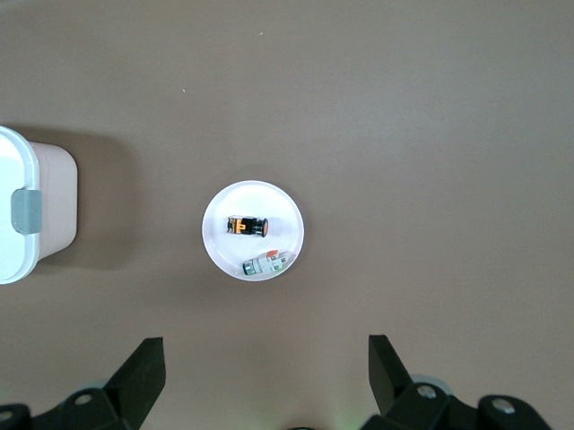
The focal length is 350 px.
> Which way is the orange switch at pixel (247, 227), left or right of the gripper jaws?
Left, judging by the image.
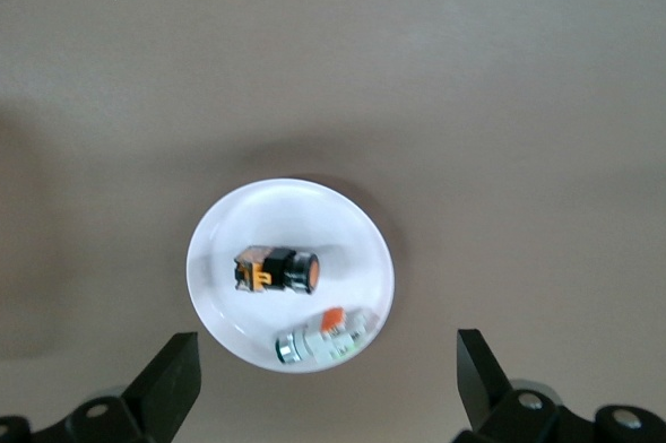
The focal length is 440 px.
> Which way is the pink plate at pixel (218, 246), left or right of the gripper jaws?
Left, judging by the image.
